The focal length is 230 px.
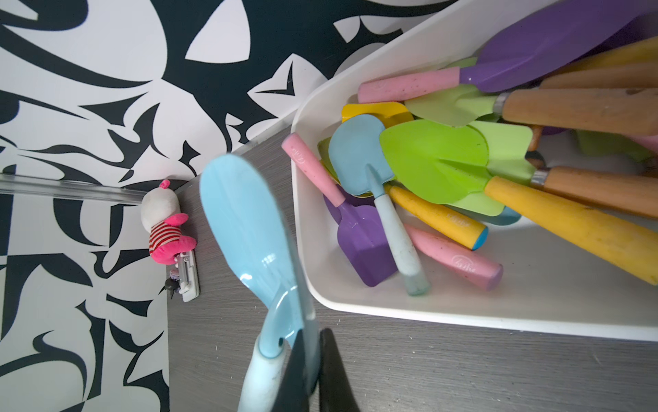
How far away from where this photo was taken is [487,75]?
7.90 inches

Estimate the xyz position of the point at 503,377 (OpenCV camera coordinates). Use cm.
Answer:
(17.9, 15.0, 21.9)

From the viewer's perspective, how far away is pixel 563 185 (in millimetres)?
161

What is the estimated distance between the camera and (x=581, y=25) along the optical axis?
0.537 ft

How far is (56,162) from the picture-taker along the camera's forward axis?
489 millimetres

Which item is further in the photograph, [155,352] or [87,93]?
[155,352]

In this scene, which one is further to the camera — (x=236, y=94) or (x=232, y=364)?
(x=232, y=364)

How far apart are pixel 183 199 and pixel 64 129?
0.289 metres

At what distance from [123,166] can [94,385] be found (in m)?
0.513

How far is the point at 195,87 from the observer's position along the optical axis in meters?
0.361

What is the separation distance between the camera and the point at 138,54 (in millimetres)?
298

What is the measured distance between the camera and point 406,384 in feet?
0.890

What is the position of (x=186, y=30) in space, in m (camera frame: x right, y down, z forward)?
(-0.157, -0.199, 0.278)

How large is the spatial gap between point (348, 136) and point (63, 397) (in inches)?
32.66

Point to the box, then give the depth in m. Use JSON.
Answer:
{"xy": [463, 316], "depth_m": 0.182}

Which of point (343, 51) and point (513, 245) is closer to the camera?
point (513, 245)

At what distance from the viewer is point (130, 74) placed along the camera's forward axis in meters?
0.324

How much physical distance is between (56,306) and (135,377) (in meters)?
0.262
